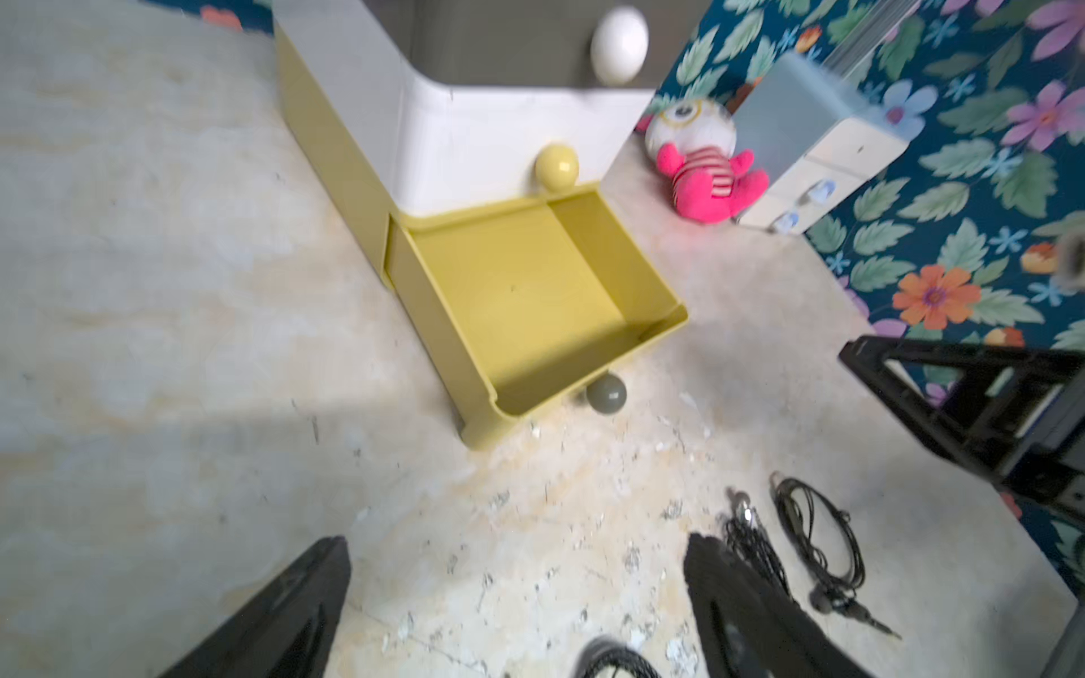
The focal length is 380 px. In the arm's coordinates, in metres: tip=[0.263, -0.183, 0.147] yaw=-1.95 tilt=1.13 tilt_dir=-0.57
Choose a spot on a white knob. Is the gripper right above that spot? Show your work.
White knob: at (619, 40)
Going straight down, the gripper lands at: (425, 596)
Error right in the picture ≈ 0.030 m
Error up in the picture ≈ 0.203 m
Picture right, in the arm's axes = (cos(yaw), sin(yaw)) = (cos(-1.95), sin(-1.95)) = (-0.370, -0.929)
Picture up, in the arm's axes = (-sin(yaw), cos(yaw)) = (0.929, -0.370)
Move = error right · picture right + error up · picture up = 0.030 · (-0.370, -0.929) + 0.203 · (0.929, -0.370) = (0.177, -0.103) m
New position = tip + move = (0.263, -0.183) + (0.177, -0.103) = (0.440, -0.286) m
Distance to move = √(0.177² + (-0.103)²) = 0.205 m
Lined up (within 0.02 m)? 0.205 ≥ 0.02, so no
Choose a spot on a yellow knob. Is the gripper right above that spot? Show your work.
Yellow knob: at (555, 163)
Going straight down, the gripper lands at: (425, 596)
Error right in the picture ≈ 0.028 m
Error up in the picture ≈ 0.209 m
Picture right, in the arm's axes = (cos(yaw), sin(yaw)) = (cos(-1.95), sin(-1.95)) = (-0.370, -0.929)
Picture up, in the arm's axes = (-sin(yaw), cos(yaw)) = (0.929, -0.370)
Move = error right · picture right + error up · picture up = 0.028 · (-0.370, -0.929) + 0.209 · (0.929, -0.370) = (0.184, -0.103) m
New position = tip + move = (0.263, -0.183) + (0.184, -0.103) = (0.447, -0.286) m
Distance to move = √(0.184² + (-0.103)²) = 0.211 m
Lined up (within 0.02 m)? 0.211 ≥ 0.02, so no
